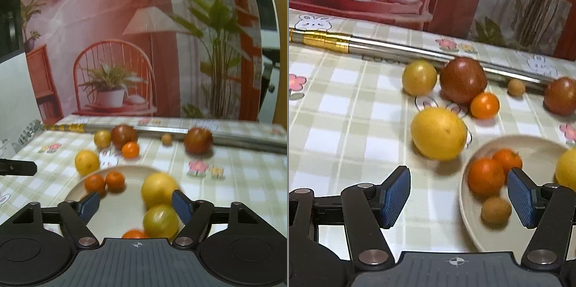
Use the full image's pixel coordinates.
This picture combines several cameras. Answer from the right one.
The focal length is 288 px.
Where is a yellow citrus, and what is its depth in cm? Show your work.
Pixel: (439, 133)
Opposite edges: (417, 112), (459, 155)
Size in the image = √((459 - 417)² + (155 - 112)²) = 60 px
Real size ≈ 5.8 cm
Depth = focal length × real size / size in the image = 288 × 5.8 / 60 = 27.8 cm
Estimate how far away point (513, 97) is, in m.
0.43
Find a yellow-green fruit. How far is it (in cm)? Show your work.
Pixel: (419, 78)
Opposite edges: (419, 59), (419, 97)
Size in the image = 97 - 59 = 38 px
Real size ≈ 4.6 cm
Depth = focal length × real size / size in the image = 288 × 4.6 / 38 = 34.9 cm
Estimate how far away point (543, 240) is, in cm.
6.6
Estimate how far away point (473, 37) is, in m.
0.76
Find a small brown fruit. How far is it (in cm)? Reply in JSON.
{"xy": [495, 210], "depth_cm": 23.5}
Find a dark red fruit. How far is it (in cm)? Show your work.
Pixel: (462, 80)
Opposite edges: (446, 65), (476, 96)
Size in the image = √((476 - 446)² + (96 - 65)²) = 43 px
Real size ≈ 5.4 cm
Depth = focal length × real size / size in the image = 288 × 5.4 / 43 = 36.2 cm
